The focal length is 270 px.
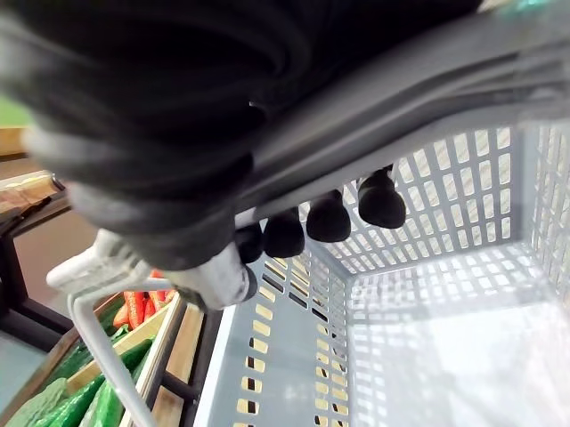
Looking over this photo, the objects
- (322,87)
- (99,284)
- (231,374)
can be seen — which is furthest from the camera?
(231,374)

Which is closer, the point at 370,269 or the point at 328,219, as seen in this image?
the point at 328,219

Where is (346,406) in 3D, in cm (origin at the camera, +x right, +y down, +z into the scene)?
(7.3, 19.3, 28.2)

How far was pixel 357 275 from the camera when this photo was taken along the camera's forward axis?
368 millimetres

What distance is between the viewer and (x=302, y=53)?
2.10 inches

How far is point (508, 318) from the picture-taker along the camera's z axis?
255mm

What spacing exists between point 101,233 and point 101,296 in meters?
0.030

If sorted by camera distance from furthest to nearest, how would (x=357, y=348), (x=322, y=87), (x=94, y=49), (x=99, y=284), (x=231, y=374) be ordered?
1. (x=357, y=348)
2. (x=231, y=374)
3. (x=99, y=284)
4. (x=322, y=87)
5. (x=94, y=49)

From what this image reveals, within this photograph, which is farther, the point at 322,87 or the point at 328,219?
the point at 328,219

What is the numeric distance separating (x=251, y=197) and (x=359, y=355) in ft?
0.976

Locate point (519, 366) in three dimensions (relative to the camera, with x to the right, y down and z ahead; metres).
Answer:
(0.218, 0.129, 0.237)

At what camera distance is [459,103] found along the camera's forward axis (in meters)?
0.061

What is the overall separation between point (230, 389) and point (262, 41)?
0.191m

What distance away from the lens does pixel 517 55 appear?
0.170ft

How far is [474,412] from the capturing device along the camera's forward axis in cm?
23.8

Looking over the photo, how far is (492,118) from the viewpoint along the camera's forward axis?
63mm

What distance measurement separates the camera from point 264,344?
0.700ft

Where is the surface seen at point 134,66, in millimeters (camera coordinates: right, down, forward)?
(-21, -24, 40)

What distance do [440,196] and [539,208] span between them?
74 mm

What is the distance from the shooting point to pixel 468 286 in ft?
0.947

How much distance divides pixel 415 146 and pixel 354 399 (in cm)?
30.6

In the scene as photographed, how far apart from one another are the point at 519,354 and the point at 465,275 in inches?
3.31
